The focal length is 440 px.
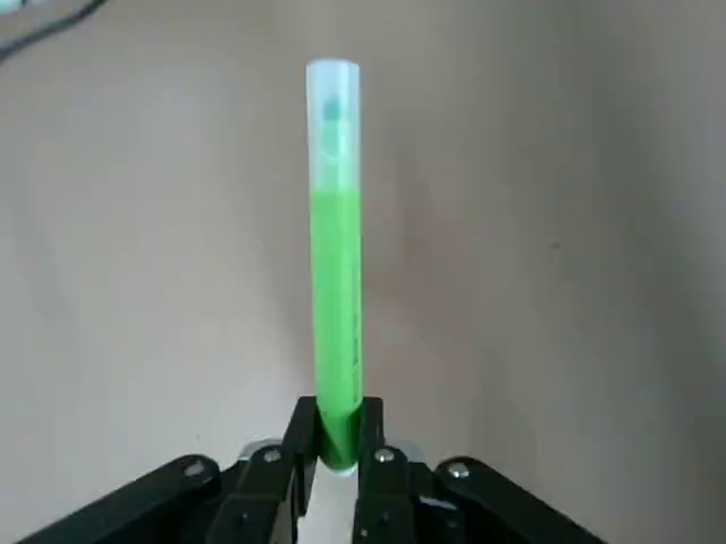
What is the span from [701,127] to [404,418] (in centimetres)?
31.8

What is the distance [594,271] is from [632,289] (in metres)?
0.03

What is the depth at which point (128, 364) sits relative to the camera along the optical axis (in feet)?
1.07

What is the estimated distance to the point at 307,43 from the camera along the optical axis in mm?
334

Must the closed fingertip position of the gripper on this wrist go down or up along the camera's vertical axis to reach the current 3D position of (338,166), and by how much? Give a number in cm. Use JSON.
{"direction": "up", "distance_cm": 8.4}

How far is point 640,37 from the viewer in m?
0.34

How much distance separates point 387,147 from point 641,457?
11.87 inches

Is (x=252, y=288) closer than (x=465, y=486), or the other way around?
(x=465, y=486)

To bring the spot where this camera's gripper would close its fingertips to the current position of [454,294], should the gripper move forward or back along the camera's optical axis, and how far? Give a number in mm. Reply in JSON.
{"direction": "forward", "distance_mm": 174}

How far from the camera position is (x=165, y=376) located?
0.33 meters

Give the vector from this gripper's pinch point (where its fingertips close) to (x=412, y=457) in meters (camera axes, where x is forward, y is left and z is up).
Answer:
(0.173, -0.044, -0.084)

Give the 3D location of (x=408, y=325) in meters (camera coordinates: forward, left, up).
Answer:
(0.329, -0.033, -0.036)

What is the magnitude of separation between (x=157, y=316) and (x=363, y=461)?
26.5cm

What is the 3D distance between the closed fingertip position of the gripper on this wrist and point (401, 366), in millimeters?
176

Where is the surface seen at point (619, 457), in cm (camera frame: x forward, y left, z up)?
(32.7, -19.1, -13.5)

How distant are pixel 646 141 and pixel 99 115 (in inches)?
16.43

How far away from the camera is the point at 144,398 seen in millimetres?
326

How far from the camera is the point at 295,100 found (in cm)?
33.3

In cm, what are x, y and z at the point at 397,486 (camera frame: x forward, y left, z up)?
(9.6, -0.7, -4.6)

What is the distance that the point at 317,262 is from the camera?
13.8 cm

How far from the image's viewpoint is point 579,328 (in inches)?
12.98

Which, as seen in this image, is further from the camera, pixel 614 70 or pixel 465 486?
pixel 614 70

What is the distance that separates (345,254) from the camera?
136mm

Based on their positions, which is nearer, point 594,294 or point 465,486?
point 465,486

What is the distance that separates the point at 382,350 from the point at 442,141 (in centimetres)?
16.5
